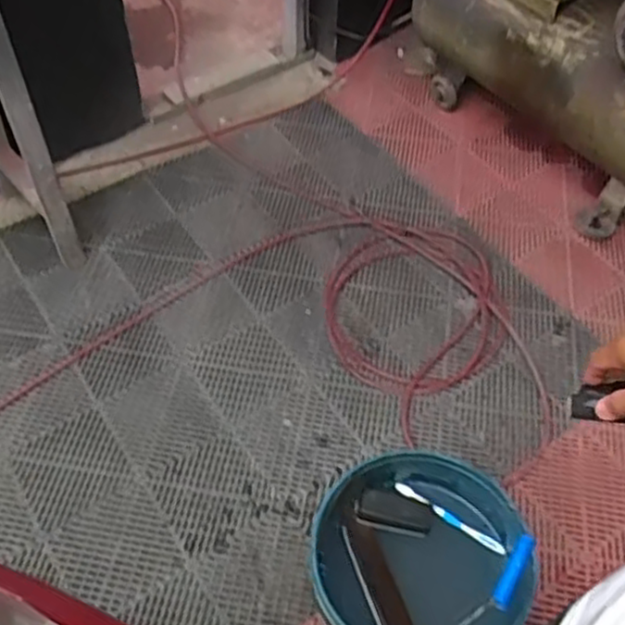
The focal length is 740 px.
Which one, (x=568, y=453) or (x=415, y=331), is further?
(x=415, y=331)

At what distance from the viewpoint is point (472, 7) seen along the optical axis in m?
1.940

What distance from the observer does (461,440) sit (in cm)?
150.6

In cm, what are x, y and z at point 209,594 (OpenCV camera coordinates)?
(-18.1, 49.8, 131.7)

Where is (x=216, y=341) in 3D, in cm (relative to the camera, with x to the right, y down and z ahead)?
(-21.9, 6.5, 168.2)

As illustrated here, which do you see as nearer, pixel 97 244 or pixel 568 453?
pixel 568 453

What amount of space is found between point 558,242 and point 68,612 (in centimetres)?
154.1

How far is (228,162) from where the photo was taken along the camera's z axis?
209.5cm

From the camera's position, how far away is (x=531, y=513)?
141.2 centimetres

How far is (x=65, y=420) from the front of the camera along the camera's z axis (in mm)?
1547

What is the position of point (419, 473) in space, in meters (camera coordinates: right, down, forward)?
(0.169, 0.254, 1.165)

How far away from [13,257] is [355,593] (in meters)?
1.229

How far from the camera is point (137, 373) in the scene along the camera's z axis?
5.312ft

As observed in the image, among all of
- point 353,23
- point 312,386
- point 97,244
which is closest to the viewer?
point 312,386

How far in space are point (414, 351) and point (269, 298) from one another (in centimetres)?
36.2

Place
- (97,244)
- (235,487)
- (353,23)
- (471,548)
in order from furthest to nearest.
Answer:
(353,23) > (97,244) > (235,487) > (471,548)

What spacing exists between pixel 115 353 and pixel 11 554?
0.468m

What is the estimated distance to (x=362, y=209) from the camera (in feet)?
6.370

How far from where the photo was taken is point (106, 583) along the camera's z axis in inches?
52.50

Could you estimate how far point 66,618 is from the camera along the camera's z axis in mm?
692

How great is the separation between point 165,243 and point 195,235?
0.080 meters

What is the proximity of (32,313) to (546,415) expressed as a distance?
1.175m

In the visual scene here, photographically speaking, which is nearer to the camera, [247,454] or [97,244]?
[247,454]
